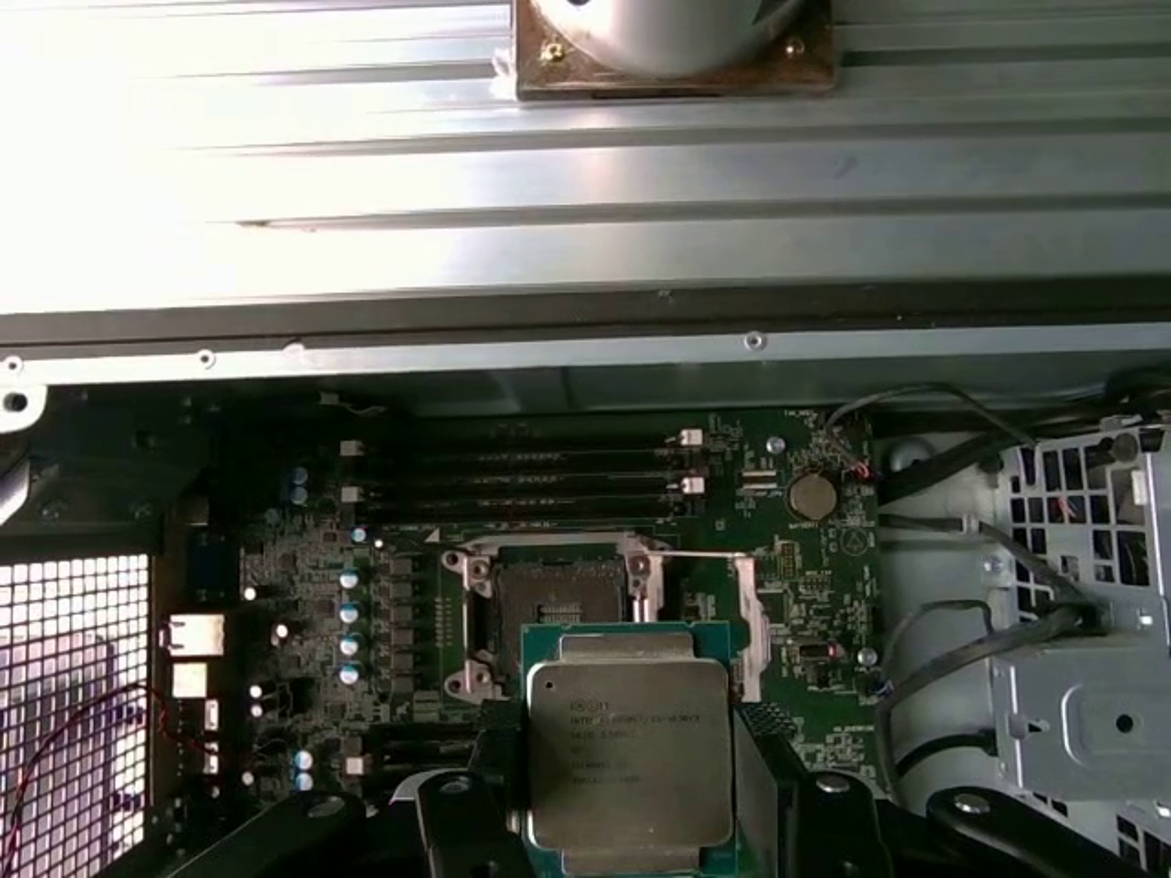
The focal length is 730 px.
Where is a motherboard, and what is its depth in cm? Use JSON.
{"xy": [408, 544], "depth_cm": 32.5}
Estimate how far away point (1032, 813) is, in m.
0.098
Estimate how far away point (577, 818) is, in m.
0.144
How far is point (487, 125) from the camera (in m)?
0.353
